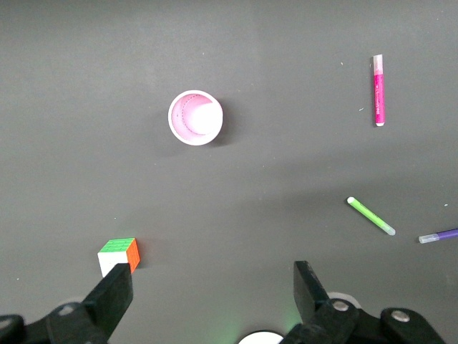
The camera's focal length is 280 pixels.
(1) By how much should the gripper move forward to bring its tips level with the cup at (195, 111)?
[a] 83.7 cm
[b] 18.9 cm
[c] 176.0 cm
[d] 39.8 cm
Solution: d
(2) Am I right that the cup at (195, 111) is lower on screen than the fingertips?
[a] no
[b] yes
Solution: a
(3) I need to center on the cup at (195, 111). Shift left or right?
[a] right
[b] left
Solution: b
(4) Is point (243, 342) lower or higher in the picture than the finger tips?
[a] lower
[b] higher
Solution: a
